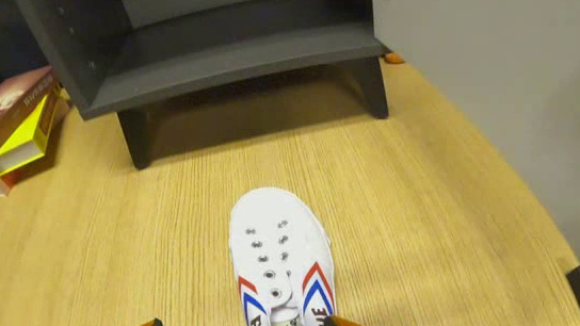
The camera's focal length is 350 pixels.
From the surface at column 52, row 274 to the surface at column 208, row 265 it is 189 mm.
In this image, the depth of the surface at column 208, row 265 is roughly 302 mm.
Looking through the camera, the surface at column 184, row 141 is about 440 mm away.
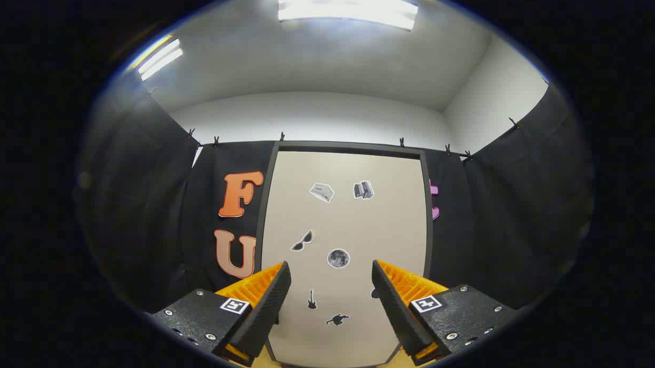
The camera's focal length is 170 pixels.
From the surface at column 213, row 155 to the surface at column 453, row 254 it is 1801 mm.
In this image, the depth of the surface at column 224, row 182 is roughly 951 mm.
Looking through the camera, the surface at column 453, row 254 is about 819 mm away.
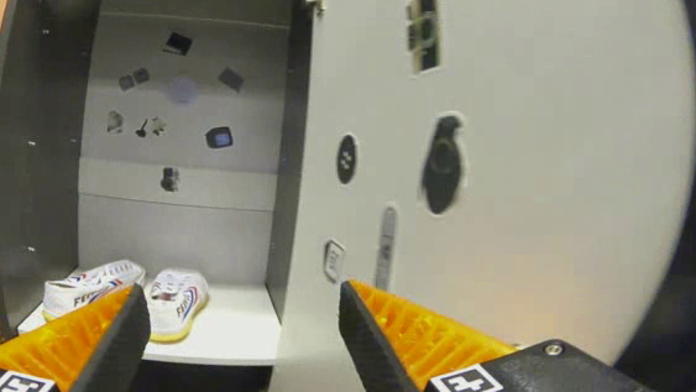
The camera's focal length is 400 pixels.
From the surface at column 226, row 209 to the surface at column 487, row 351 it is 610 mm.
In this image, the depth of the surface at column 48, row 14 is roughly 353 mm.
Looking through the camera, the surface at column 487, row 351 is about 105 mm away.
